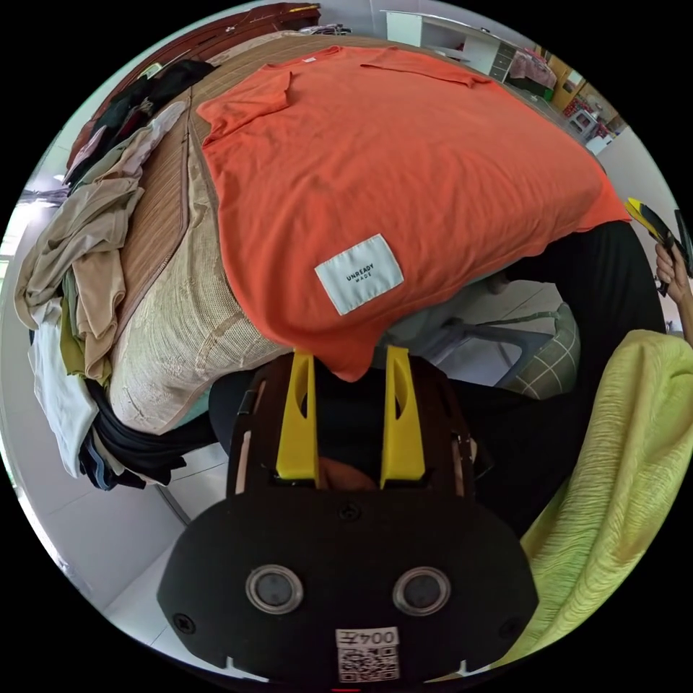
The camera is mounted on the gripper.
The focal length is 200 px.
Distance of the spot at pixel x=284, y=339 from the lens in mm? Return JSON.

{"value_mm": 183}

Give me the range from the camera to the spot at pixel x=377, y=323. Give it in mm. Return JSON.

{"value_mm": 214}

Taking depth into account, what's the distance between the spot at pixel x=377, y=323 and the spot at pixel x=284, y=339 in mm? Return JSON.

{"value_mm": 97}

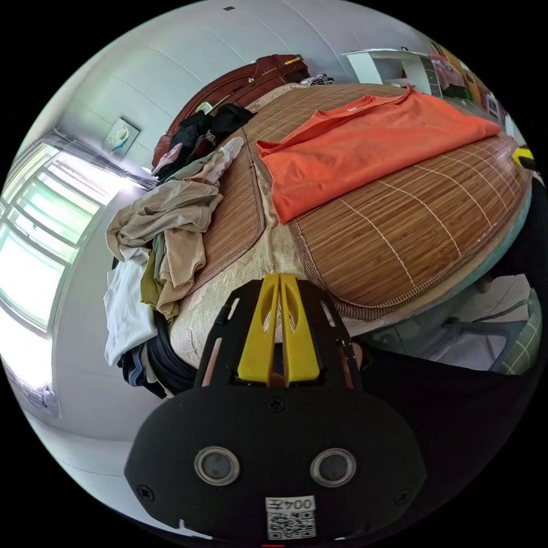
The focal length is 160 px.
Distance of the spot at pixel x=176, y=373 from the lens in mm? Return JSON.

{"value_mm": 424}

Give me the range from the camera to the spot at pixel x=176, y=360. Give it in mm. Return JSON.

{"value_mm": 395}

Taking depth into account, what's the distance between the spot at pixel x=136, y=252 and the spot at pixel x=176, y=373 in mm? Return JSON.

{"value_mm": 459}

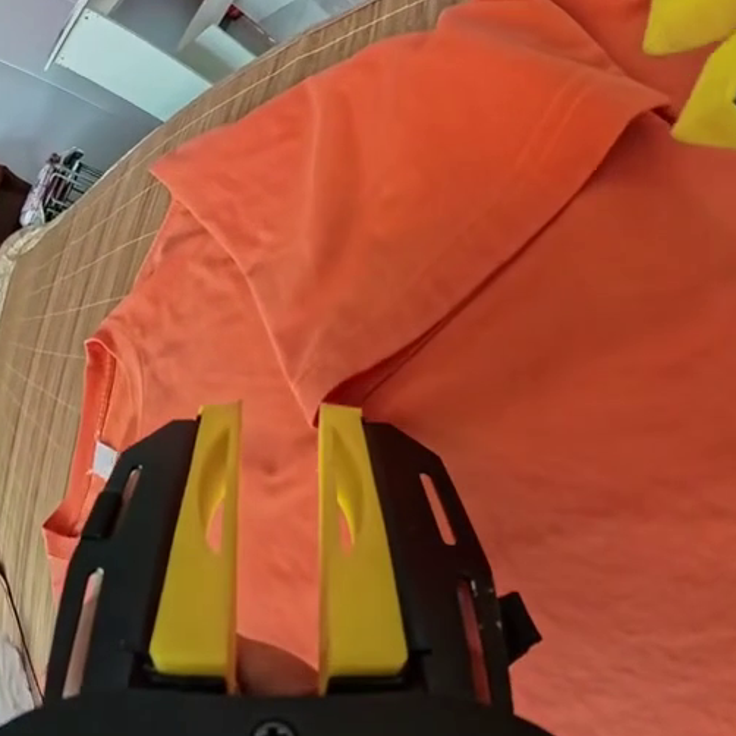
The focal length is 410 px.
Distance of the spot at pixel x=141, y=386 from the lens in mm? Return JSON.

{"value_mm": 346}

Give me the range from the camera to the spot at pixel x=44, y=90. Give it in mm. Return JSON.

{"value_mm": 1656}

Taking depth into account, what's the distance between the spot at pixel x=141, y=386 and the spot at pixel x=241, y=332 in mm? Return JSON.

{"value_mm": 143}

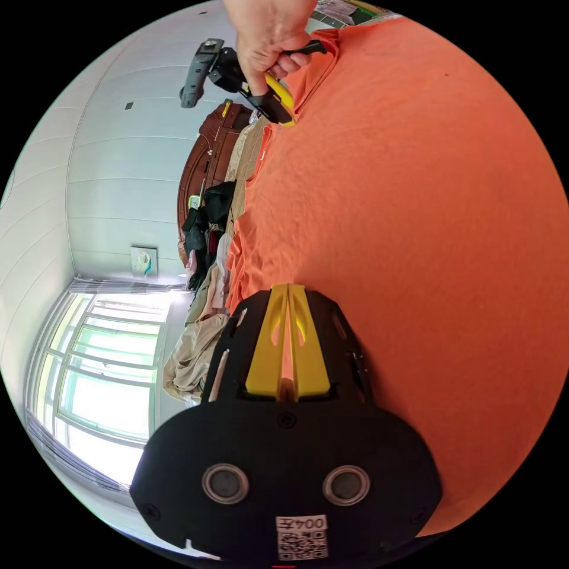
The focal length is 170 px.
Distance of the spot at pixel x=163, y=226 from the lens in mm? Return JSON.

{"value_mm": 2220}

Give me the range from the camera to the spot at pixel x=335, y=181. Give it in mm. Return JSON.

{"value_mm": 169}

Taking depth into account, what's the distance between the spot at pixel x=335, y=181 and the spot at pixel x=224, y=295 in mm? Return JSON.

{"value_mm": 731}

